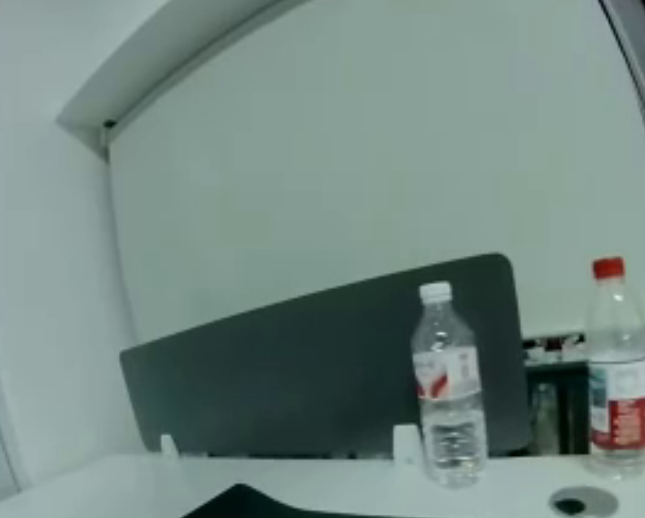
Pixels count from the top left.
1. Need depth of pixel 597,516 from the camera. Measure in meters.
around 0.215 m
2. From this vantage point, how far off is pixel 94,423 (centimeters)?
around 88.6 cm
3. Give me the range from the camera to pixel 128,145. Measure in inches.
around 44.0 in
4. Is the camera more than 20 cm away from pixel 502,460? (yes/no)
yes
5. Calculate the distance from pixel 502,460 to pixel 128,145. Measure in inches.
around 49.0 in
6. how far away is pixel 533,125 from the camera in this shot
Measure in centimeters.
around 58.7 cm
